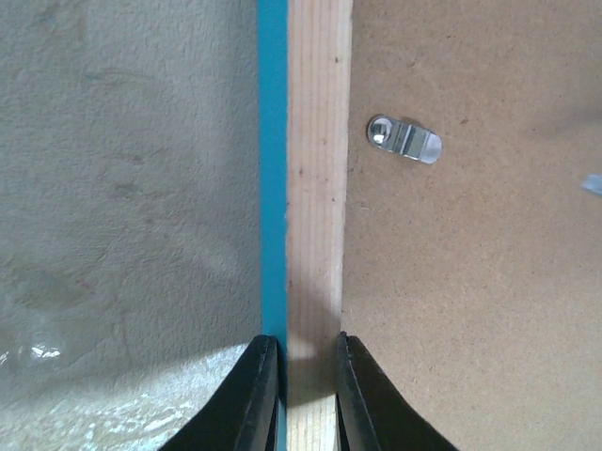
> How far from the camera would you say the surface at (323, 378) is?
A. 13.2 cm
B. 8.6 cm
B
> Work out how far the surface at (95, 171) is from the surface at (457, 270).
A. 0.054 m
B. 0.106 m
B
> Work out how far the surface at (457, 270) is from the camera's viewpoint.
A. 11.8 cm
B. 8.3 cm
A
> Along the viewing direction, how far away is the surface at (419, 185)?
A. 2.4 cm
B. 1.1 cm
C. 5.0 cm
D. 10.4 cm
D
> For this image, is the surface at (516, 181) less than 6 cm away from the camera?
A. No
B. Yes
A
